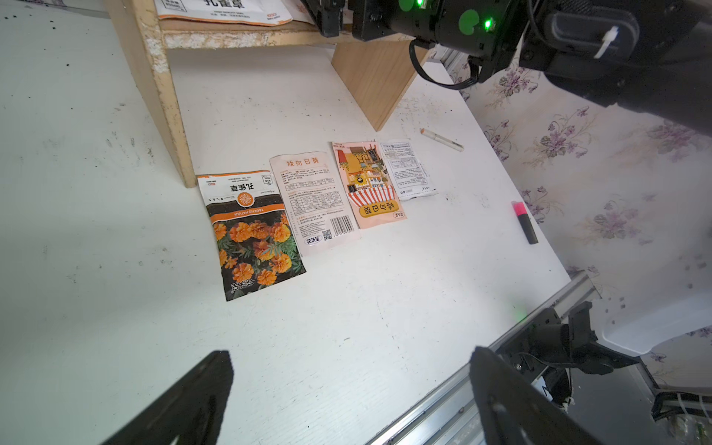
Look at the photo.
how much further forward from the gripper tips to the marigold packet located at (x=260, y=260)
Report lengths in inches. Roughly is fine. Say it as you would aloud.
Nine inches.
